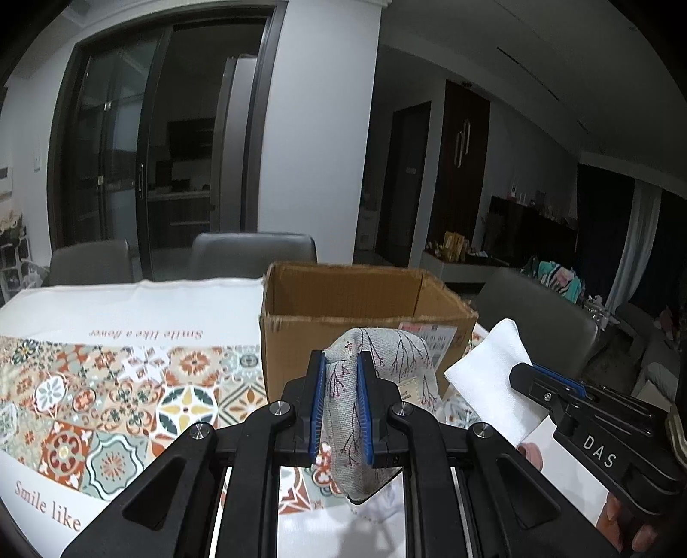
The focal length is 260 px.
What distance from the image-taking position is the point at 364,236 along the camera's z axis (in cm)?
367.5

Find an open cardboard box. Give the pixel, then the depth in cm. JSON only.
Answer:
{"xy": [365, 301], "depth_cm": 39.6}

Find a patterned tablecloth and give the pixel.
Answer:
(107, 386)

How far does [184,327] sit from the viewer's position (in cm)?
43.5

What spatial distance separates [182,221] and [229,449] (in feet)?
11.511

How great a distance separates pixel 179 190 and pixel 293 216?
8.417 feet

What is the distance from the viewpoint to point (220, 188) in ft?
4.660

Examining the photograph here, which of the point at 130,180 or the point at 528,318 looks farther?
the point at 130,180

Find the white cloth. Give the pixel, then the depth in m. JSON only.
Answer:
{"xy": [490, 378], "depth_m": 0.161}

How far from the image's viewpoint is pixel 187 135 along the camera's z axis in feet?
8.278

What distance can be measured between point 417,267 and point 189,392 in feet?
9.059

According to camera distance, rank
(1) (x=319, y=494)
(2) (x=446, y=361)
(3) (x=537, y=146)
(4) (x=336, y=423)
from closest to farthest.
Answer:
1. (4) (x=336, y=423)
2. (1) (x=319, y=494)
3. (2) (x=446, y=361)
4. (3) (x=537, y=146)

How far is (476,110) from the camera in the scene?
2.095 meters

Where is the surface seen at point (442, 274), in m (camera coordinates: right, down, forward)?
(0.965, -0.164, 2.354)

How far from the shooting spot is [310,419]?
7.7 centimetres

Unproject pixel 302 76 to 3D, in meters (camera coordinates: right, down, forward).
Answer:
(-0.206, -1.174, 1.075)

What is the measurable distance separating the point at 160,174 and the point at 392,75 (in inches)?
126.71

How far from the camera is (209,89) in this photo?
2283 mm

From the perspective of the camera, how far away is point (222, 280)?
0.637m

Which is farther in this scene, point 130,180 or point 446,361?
point 130,180
